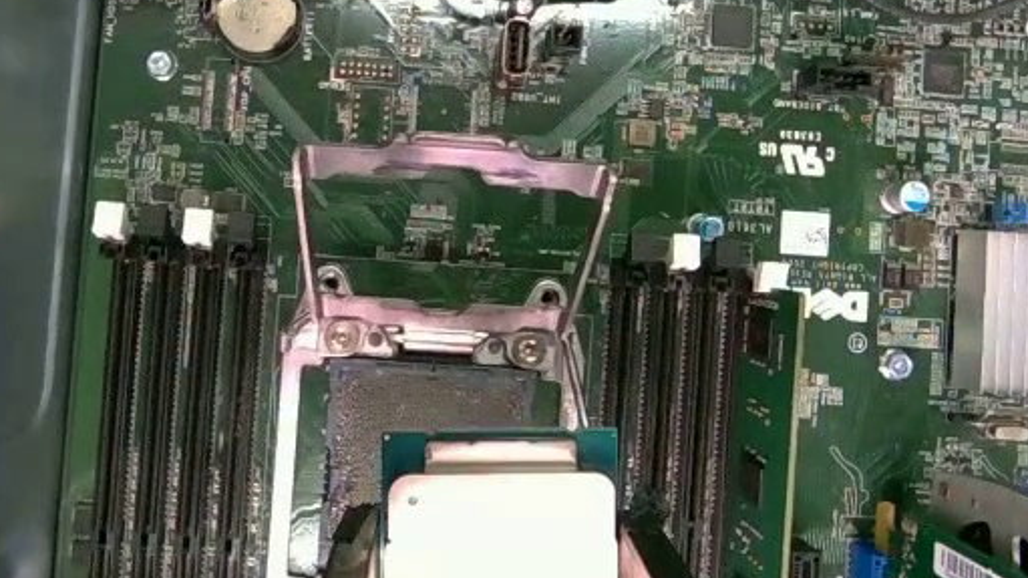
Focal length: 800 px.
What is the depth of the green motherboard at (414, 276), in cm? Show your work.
Real size ~ 22.6 cm
Endpoints: (83, 276), (954, 276)
Size in the image = 954 - 83 = 871 px
Depth = focal length * real size / size in the image = 800 * 22.6 / 871 = 20.8 cm
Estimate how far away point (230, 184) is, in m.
0.203
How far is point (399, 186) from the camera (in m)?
0.205
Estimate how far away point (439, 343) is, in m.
0.197
